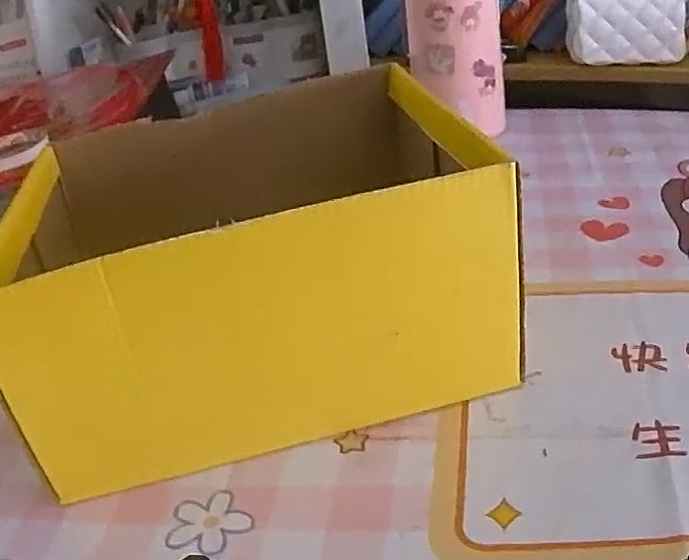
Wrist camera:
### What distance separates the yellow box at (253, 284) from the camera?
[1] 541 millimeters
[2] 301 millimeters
[2] 301 millimeters

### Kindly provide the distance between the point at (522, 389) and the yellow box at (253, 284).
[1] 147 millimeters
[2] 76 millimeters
[1] 147 millimeters

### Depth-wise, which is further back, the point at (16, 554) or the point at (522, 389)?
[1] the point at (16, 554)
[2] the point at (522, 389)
[2] the point at (522, 389)

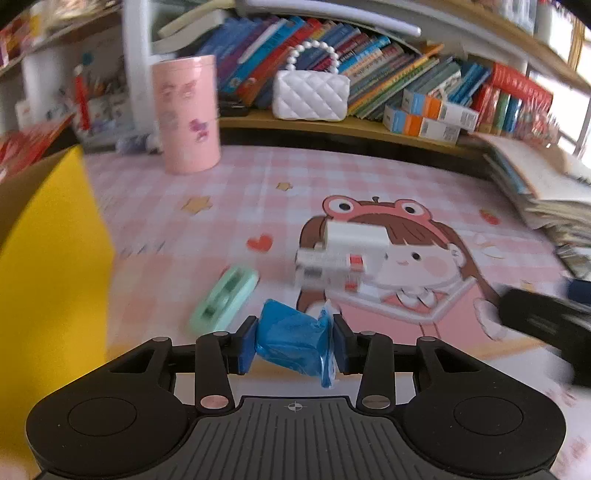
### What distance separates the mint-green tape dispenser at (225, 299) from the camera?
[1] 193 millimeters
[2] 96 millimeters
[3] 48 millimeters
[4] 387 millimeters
[1] 193 millimeters

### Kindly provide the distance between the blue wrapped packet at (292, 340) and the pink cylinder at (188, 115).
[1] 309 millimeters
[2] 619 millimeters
[1] 309 millimeters

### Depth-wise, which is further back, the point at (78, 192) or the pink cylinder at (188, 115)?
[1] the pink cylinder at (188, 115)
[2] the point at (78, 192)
[1] the pink cylinder at (188, 115)

